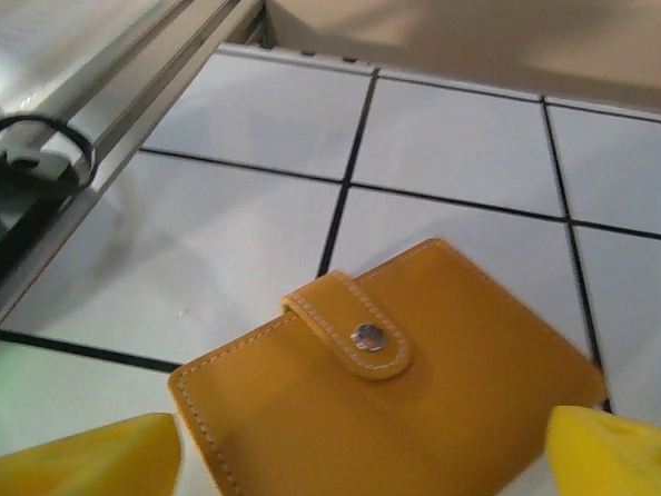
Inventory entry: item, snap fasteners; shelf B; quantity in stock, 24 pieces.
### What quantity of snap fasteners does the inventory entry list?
24 pieces

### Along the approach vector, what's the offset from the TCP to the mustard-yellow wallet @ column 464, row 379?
1.2 in.

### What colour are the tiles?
The tiles are white.

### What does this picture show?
A mustard-yellow wallet with a snap strap lies on a white tiled surface with dark grout lines, between two yellow gripper fingertips.

